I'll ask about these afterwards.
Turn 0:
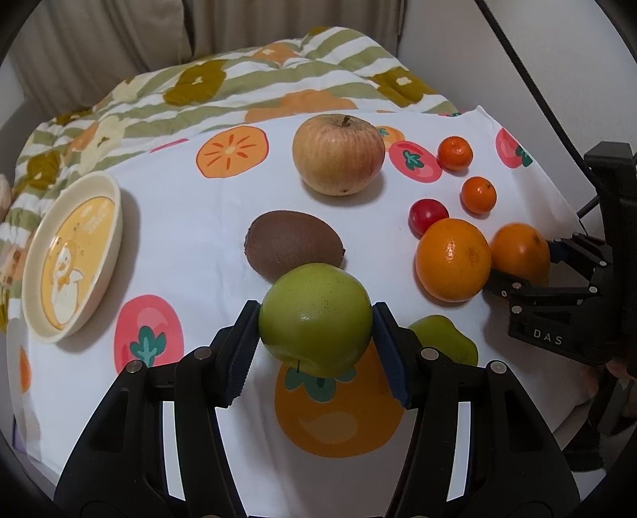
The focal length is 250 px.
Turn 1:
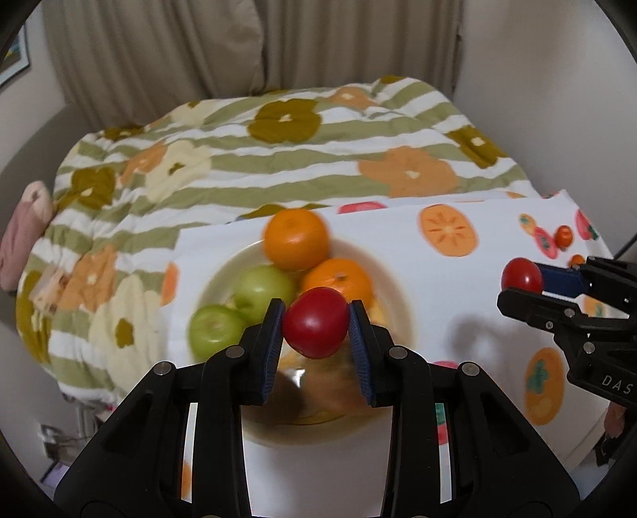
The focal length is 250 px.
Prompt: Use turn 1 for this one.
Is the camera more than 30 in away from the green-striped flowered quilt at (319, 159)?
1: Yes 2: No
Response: 2: No

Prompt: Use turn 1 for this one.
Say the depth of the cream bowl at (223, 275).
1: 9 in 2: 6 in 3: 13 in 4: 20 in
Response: 1: 9 in

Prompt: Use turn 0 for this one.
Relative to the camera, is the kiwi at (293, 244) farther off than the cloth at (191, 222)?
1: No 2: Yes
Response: 1: No

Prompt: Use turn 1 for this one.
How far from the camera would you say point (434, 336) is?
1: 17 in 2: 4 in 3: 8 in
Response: 3: 8 in

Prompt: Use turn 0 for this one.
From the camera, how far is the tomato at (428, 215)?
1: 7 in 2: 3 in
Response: 1: 7 in

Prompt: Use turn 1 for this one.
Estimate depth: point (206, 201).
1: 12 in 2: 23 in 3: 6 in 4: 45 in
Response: 2: 23 in

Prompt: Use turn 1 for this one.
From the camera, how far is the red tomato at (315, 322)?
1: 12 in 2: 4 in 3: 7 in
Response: 2: 4 in

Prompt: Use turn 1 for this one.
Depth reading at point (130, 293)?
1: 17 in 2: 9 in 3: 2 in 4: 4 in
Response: 1: 17 in

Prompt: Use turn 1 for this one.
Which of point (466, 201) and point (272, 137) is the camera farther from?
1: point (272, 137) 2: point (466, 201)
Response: 1: point (272, 137)

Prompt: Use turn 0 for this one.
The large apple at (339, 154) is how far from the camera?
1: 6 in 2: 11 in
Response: 1: 6 in

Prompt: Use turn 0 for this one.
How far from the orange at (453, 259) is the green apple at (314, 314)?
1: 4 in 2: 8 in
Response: 1: 4 in

